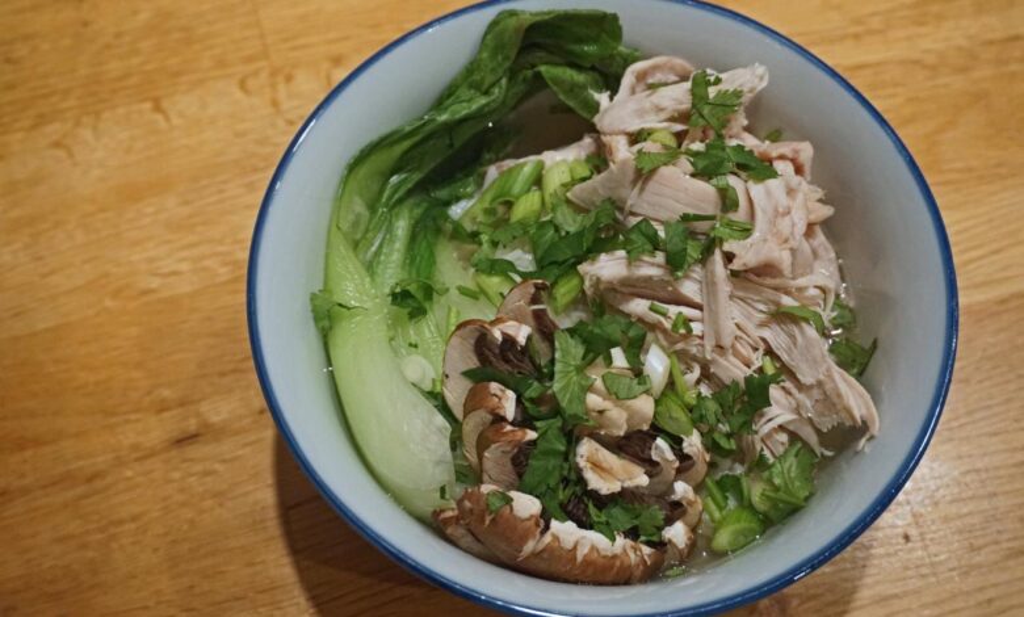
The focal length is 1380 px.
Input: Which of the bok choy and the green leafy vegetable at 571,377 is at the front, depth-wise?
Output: Weighing the bok choy against the green leafy vegetable at 571,377 for camera distance, the nearer is the green leafy vegetable.
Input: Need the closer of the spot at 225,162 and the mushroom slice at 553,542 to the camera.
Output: Between the spot at 225,162 and the mushroom slice at 553,542, the one that comes first in depth is the mushroom slice at 553,542.
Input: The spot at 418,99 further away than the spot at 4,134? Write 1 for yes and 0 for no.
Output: 0
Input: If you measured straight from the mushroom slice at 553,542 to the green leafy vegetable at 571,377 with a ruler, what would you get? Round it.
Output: As the crow flies, the mushroom slice at 553,542 to the green leafy vegetable at 571,377 is 0.04 metres.
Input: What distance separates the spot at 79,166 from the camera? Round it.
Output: The picture puts the spot at 79,166 at a depth of 0.45 metres.
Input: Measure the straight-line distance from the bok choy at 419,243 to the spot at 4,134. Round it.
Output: The distance of the bok choy at 419,243 from the spot at 4,134 is about 0.16 metres.
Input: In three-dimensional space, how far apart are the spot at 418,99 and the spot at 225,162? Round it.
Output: Measured in 3D, the distance from the spot at 418,99 to the spot at 225,162 is 0.09 metres.
